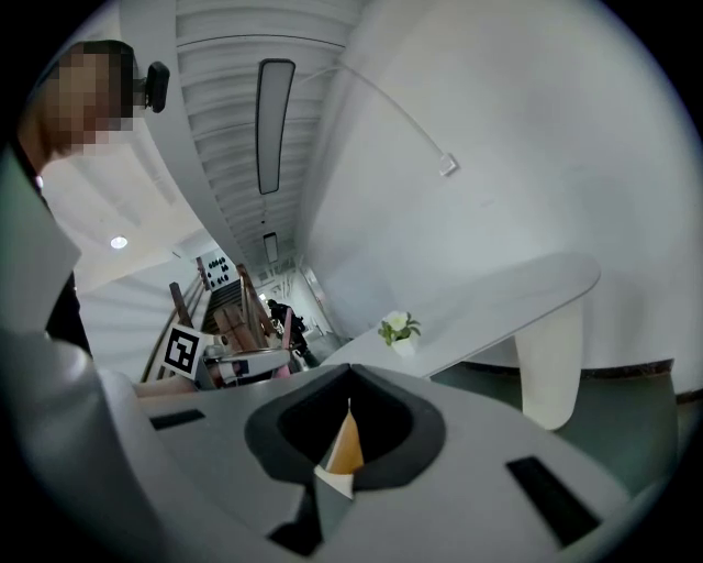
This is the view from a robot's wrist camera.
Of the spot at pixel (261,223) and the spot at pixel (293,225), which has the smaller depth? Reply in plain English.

It's the spot at pixel (261,223).

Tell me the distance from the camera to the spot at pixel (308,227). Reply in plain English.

2.6 m, roughly.

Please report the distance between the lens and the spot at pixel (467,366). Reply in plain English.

1.1 m.

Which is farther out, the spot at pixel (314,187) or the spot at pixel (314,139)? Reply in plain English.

That's the spot at pixel (314,187).

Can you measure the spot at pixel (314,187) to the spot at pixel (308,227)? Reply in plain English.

Looks like 0.8 m.

